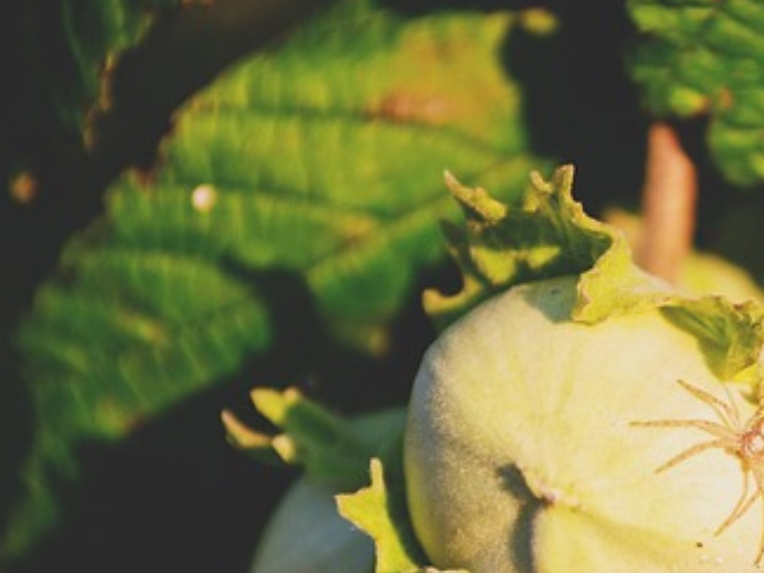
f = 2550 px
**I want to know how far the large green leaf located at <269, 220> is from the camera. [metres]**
0.124 metres.

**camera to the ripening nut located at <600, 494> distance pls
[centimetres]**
9.9 centimetres.

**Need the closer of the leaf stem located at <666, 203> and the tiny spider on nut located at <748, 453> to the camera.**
The tiny spider on nut.

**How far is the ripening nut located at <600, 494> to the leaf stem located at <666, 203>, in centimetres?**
2.5 centimetres.

